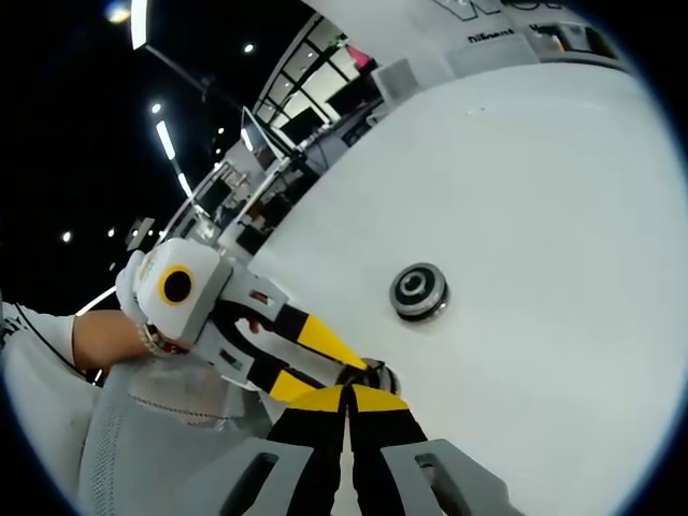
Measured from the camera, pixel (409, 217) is 24 cm away.
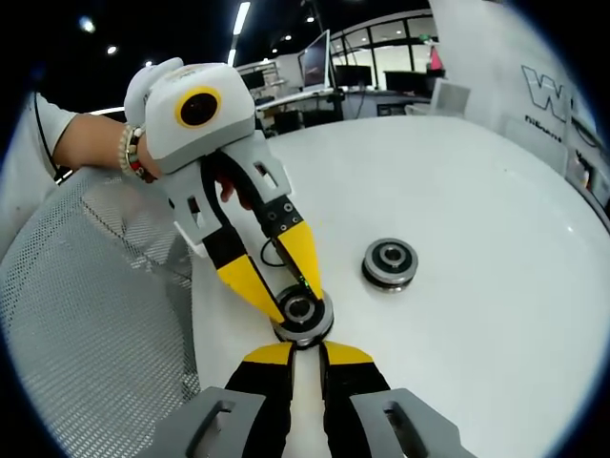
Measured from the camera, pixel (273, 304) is 11 cm away.
